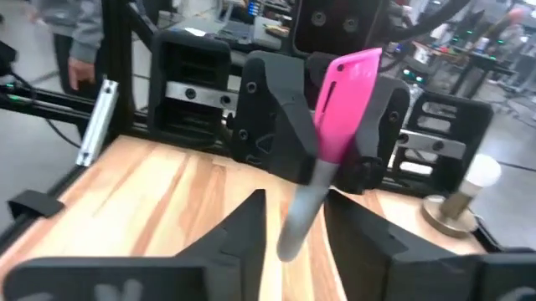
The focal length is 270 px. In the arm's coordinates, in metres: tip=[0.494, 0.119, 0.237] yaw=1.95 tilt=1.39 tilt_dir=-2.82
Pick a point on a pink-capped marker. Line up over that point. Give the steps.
Pink-capped marker: pixel (348, 83)
Spot straight below the gripper: (295, 198)
Gap right in the image ≈ 0.002 m
Gap up in the image ≈ 0.002 m
Image right, in the arm's axes = (cos(yaw), sin(yaw)) = (cos(1.95), sin(1.95)) = (-0.370, 0.929)
Image up, in the arm's axes = (-sin(yaw), cos(yaw)) = (-0.929, -0.370)
Move = gap right × image right + gap up × image up = 0.002 × (-0.370, 0.929) + 0.002 × (-0.929, -0.370) = (-0.003, 0.001) m
Target = tip + move = (0.494, 0.119) + (-0.003, 0.001) = (0.491, 0.120) m
Distance to move = √((-0.003)² + 0.001²) = 0.003 m
Lined up before moving (within 0.02 m)? 0.003 < 0.02, so yes
